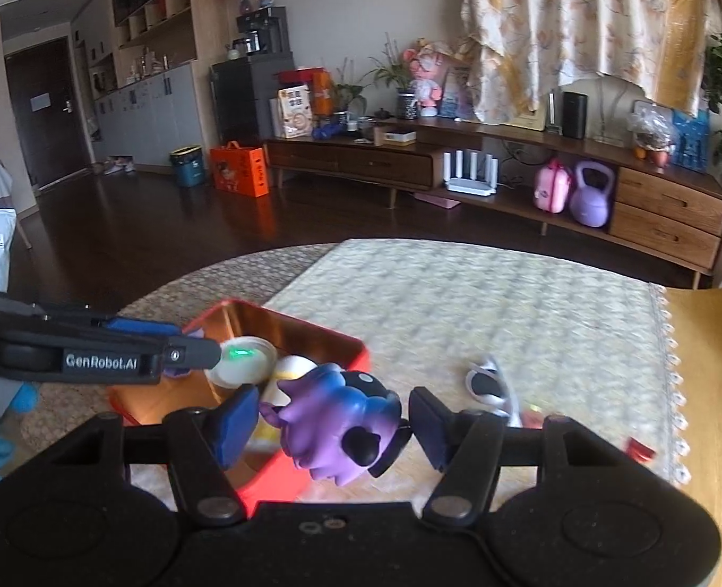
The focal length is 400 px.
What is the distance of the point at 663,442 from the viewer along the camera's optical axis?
0.934 feet

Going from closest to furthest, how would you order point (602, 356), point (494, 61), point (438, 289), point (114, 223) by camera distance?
point (602, 356), point (438, 289), point (494, 61), point (114, 223)

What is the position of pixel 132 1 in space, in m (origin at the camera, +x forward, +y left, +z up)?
(2.491, 2.084, 2.782)

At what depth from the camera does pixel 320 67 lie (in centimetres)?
219.5

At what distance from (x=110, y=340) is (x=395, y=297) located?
40.6 cm

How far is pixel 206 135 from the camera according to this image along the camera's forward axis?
2657 mm

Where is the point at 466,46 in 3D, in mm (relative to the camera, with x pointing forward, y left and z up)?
(1548, -509, 1152)

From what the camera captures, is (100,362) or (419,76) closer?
(100,362)

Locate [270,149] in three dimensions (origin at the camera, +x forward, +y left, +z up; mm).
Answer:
(2310, 554, 903)

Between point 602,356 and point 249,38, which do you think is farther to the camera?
point 249,38

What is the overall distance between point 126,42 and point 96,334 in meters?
4.429

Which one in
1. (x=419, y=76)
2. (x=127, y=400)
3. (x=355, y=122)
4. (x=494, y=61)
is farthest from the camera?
(x=355, y=122)

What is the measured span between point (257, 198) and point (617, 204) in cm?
198.2

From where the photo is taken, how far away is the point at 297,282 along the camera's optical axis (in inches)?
22.30

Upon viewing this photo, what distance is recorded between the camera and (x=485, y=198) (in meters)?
1.741

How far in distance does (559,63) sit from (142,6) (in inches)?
131.89

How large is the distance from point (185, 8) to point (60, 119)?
113.56 inches

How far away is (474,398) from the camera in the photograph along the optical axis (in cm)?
36.7

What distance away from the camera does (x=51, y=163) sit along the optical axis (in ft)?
12.335

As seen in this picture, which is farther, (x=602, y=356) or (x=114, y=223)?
(x=114, y=223)

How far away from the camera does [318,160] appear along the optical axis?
2.136 metres

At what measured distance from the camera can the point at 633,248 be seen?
1.432m

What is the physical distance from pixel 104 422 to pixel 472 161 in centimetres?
193.2
